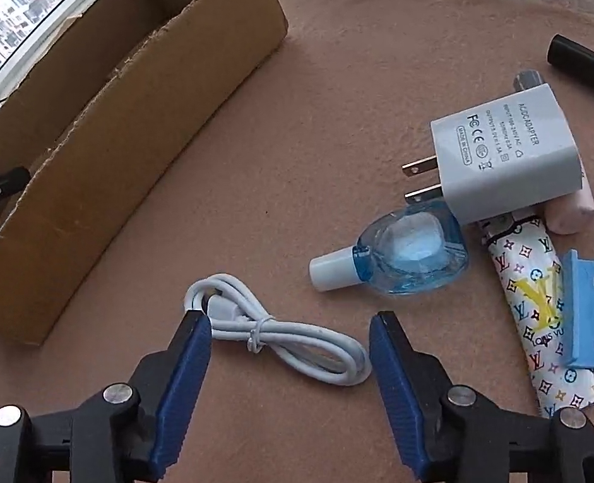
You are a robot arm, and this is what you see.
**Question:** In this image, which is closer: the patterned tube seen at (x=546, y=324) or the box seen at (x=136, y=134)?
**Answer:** patterned tube

